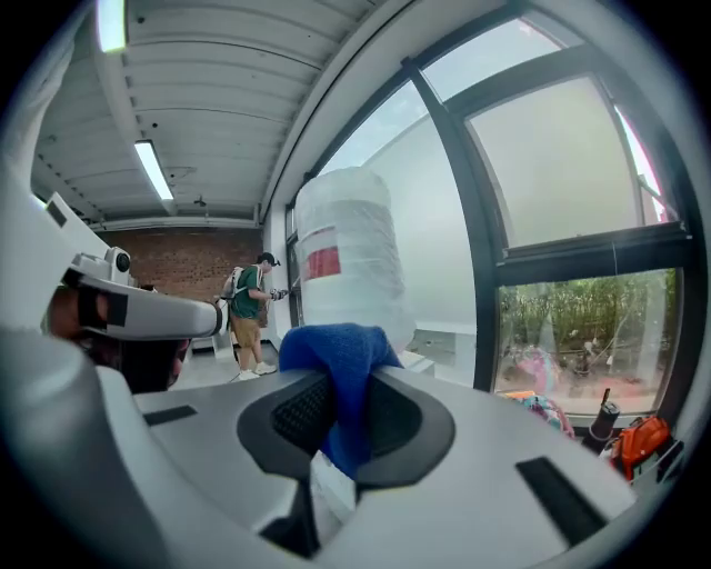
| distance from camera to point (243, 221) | 295.6 centimetres |
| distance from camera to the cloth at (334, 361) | 9.1 centimetres |
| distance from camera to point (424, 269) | 89.3 centimetres |
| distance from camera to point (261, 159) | 183.0 centimetres |
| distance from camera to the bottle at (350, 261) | 32.1 centimetres |
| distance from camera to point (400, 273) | 36.7 centimetres |
